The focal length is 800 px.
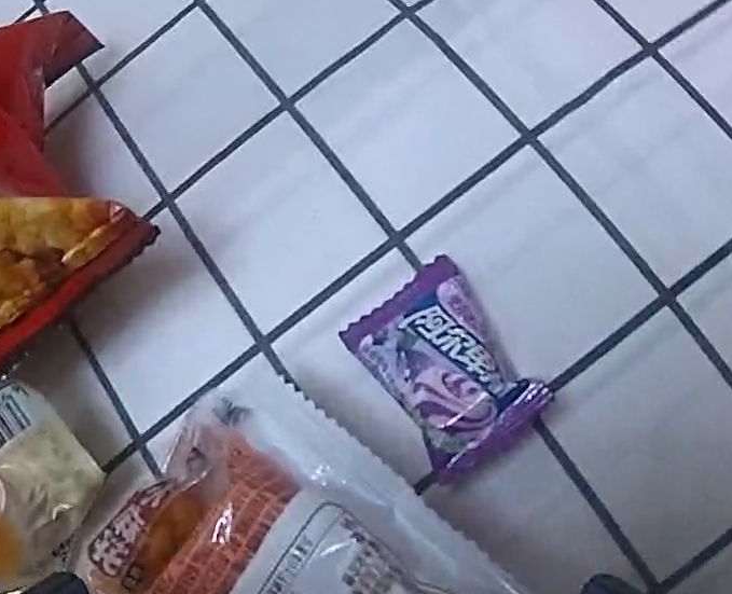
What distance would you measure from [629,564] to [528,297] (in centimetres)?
6.0

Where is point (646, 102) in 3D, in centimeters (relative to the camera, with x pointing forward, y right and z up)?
(17.4, 6.4, 4.6)

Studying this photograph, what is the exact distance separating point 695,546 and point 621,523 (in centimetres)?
1.7

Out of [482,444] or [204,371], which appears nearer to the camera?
[482,444]

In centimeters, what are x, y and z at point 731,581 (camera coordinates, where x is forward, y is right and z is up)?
(14.4, 7.5, -5.6)

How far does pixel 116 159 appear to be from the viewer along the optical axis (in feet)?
0.674

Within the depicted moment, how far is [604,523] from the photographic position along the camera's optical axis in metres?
0.153

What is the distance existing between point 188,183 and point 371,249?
5.2cm

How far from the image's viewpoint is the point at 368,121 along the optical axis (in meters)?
0.190

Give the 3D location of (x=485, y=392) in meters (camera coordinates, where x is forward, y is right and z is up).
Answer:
(0.157, 0.024, -0.019)

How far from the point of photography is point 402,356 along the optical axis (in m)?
0.165

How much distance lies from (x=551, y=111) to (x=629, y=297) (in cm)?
4.7

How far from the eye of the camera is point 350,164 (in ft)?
0.617

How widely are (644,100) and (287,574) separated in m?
0.129

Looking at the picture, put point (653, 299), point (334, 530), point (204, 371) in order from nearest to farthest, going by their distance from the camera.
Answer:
point (334, 530)
point (653, 299)
point (204, 371)

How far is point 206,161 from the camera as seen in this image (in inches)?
7.80

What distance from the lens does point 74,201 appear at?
0.147 m

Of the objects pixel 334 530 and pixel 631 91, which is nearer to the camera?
pixel 334 530

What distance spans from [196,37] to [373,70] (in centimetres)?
5.3

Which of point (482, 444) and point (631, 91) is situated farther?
point (631, 91)

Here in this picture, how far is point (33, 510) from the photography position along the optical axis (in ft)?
0.519

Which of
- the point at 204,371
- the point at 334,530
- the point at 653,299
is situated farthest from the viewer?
the point at 204,371

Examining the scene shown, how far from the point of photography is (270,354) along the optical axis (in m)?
0.181
